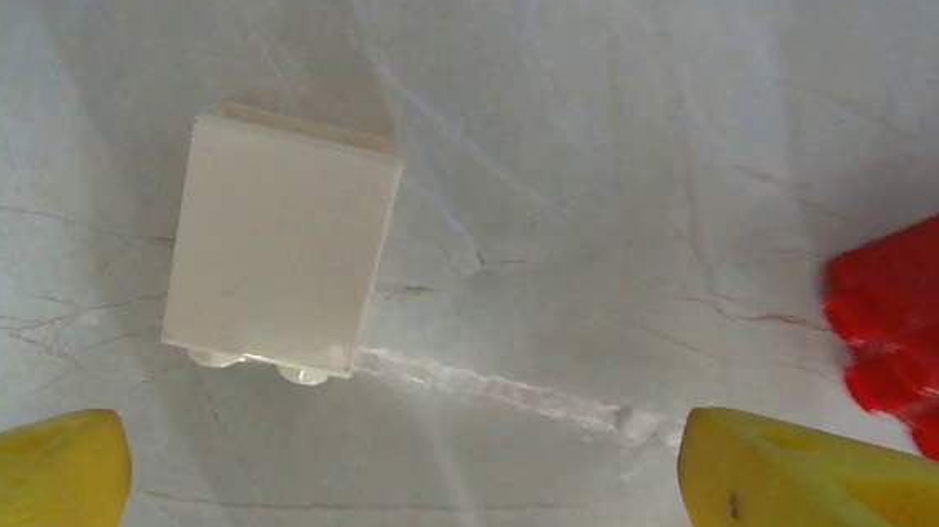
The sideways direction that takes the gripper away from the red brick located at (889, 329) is left.
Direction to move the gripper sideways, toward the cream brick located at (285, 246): left.
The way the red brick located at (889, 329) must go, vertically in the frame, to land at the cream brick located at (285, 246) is up.
